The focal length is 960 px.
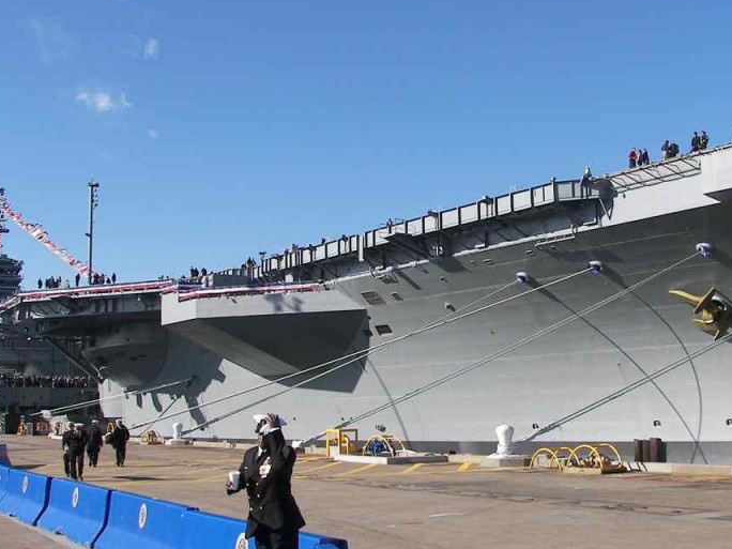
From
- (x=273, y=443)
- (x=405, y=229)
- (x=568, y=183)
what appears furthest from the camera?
(x=405, y=229)

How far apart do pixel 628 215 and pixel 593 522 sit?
26.6 feet

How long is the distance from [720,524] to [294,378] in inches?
732

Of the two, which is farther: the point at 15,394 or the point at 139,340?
the point at 15,394

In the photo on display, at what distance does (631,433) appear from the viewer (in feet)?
62.2

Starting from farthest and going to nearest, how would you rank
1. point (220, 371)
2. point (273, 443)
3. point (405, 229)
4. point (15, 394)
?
point (15, 394)
point (220, 371)
point (405, 229)
point (273, 443)

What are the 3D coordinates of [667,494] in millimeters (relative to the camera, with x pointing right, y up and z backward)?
(4078, -2984, -12924)

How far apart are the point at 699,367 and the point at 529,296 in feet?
12.3

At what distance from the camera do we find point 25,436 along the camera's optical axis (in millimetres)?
47120

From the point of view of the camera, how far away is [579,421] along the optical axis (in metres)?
19.7

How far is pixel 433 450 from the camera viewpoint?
23254 mm

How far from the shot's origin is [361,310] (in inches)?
965

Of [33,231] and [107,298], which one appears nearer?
[107,298]

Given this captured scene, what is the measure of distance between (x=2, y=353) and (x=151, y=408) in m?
18.8

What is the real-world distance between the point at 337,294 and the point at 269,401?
540 centimetres

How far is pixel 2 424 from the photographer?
5186 centimetres

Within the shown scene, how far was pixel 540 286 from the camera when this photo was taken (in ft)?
63.9

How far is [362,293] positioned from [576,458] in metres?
7.96

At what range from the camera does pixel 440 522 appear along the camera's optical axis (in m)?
10.9

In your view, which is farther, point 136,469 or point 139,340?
point 139,340

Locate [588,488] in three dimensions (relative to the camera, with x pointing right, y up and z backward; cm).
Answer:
(332, -320, -1435)

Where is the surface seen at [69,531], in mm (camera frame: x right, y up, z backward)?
(-3038, -2629, -10240)

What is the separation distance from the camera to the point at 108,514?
927 centimetres
